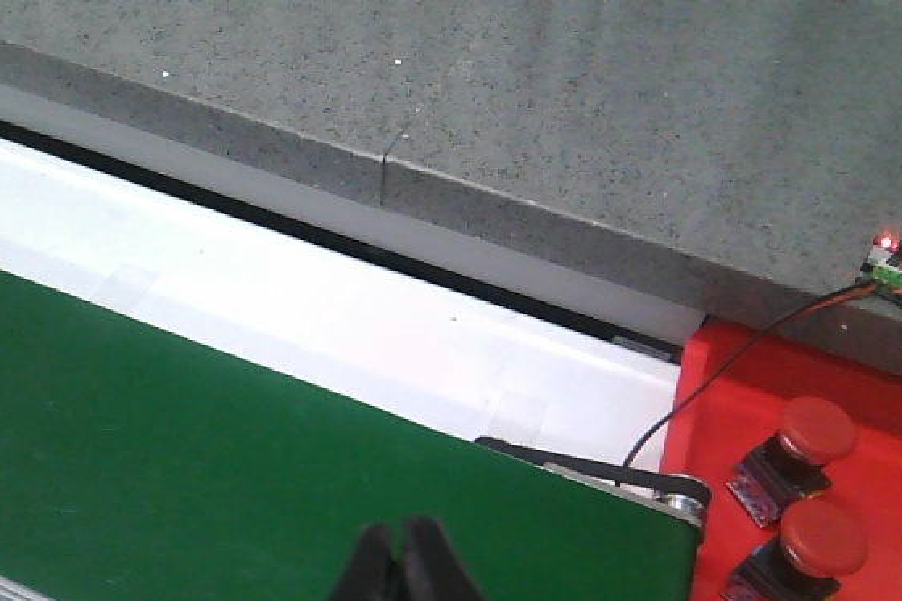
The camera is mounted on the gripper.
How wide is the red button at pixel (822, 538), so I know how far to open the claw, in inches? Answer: 1.4 in
